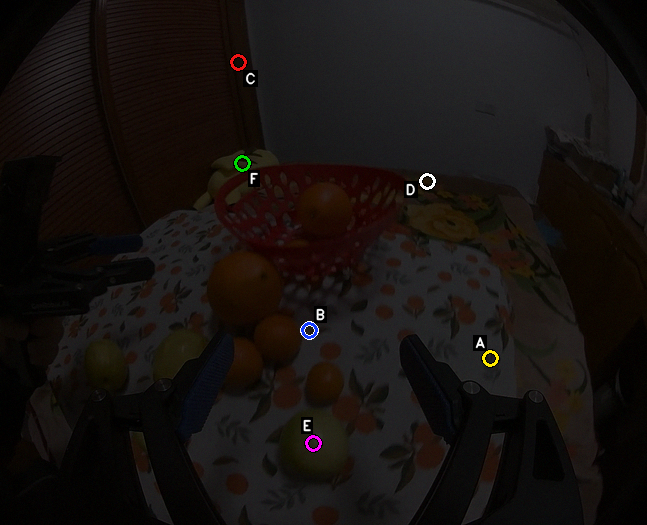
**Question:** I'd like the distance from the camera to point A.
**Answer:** around 0.20 m

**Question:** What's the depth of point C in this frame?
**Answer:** around 0.93 m

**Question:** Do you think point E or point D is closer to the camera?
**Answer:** point E

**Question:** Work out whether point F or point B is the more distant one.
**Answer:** point F

